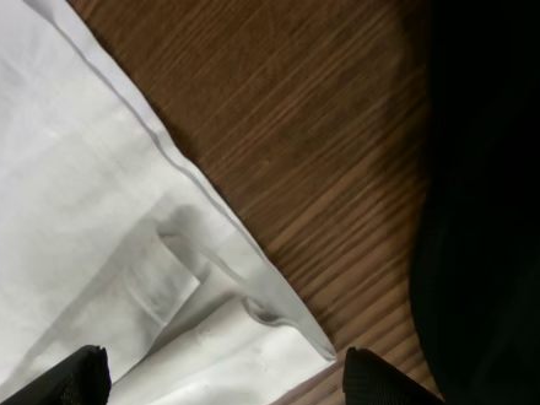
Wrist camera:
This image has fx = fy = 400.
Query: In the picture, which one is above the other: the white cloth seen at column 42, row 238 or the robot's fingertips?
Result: the white cloth seen at column 42, row 238
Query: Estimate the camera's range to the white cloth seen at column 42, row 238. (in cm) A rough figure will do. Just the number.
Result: 19
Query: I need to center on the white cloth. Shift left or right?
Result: left
